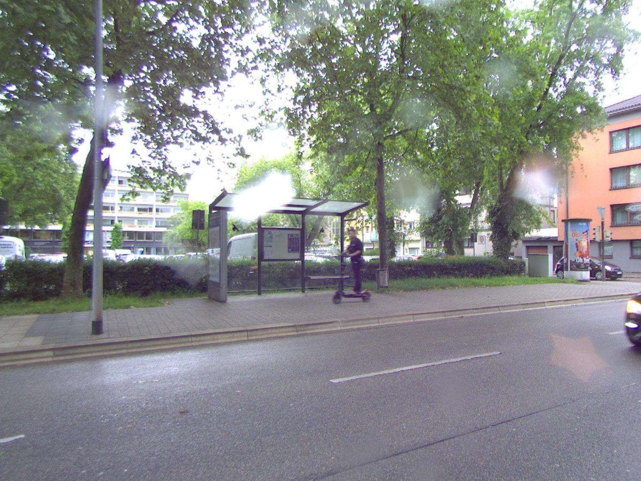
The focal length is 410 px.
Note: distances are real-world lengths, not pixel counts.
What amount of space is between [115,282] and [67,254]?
6.20 feet

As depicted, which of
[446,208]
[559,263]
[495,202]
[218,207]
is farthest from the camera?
[446,208]

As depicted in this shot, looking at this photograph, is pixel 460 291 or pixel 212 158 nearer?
pixel 460 291

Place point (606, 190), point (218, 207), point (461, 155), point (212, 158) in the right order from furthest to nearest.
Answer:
point (606, 190)
point (461, 155)
point (212, 158)
point (218, 207)

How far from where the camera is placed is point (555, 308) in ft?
35.0

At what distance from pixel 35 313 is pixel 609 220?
1449 inches

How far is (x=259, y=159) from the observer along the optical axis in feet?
137

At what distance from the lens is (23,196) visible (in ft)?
159

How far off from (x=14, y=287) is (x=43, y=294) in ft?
2.42

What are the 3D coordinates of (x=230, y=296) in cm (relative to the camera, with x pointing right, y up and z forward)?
(-248, -149, 1163)

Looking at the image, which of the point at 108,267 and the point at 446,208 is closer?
the point at 108,267

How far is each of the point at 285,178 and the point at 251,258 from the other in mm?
26097

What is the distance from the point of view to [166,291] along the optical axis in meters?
12.3

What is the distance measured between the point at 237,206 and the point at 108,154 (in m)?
5.71

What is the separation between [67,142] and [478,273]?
21676 millimetres

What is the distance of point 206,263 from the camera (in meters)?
13.9

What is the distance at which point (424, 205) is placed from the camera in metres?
27.3

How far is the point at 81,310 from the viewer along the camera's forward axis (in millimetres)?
9261

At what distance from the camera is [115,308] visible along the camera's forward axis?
937cm

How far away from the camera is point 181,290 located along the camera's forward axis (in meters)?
12.5

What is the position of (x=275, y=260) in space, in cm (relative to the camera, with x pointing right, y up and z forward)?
(-167, -72, 1575)

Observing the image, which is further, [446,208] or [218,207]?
[446,208]

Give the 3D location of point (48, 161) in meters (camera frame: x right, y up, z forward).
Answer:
(-33.14, 9.21, 52.05)
